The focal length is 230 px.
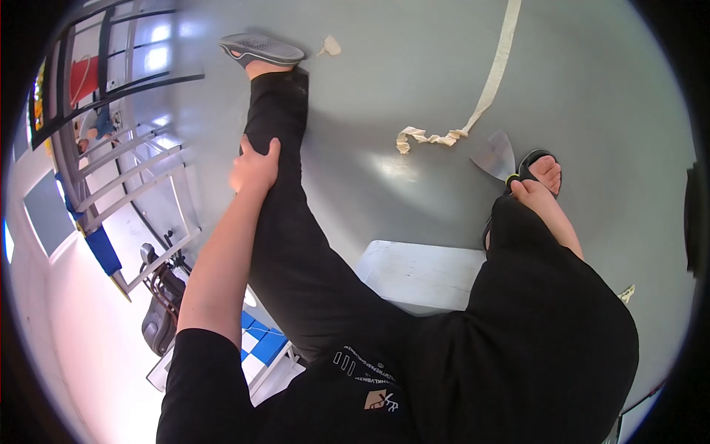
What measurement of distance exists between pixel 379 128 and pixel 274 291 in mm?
415

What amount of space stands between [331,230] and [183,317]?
483 mm

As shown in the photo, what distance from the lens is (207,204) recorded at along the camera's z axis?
109.4cm

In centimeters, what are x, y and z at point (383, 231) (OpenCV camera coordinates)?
(7.4, 3.3, 59.7)

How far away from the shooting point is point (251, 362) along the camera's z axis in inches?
50.61

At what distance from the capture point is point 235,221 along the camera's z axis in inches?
12.74

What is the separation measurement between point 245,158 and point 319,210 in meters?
0.269

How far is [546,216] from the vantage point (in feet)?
0.760

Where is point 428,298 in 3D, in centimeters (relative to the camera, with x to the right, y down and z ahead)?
(15.4, 16.9, 44.4)

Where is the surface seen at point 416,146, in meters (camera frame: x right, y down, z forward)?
(0.129, -0.156, 0.456)

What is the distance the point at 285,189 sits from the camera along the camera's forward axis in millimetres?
429

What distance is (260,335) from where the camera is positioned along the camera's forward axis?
60.46 inches

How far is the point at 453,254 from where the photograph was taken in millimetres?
537

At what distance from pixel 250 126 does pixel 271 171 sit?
14.5 cm

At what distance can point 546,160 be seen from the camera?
0.314 m

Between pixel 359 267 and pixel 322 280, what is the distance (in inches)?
6.35

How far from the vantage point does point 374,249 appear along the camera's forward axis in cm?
61.4

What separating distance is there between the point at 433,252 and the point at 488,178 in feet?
0.767
